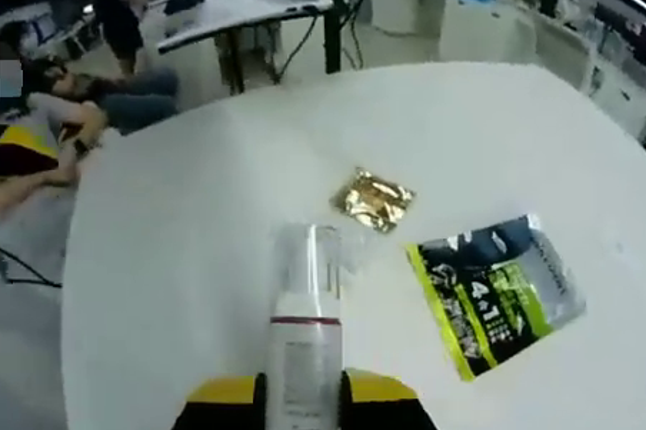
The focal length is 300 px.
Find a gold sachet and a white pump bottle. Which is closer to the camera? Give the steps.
Gold sachet: at (372, 199), depth ≈ 27.9 cm
White pump bottle: at (302, 389), depth ≈ 10.0 cm
Depths: 10.0 < 27.9
Closer to the camera: white pump bottle
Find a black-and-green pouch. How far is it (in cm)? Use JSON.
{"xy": [496, 293], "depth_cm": 21.0}
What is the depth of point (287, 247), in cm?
12.6
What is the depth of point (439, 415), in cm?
16.3
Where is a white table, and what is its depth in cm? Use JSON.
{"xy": [182, 267], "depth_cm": 24.7}
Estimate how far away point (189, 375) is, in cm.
19.1
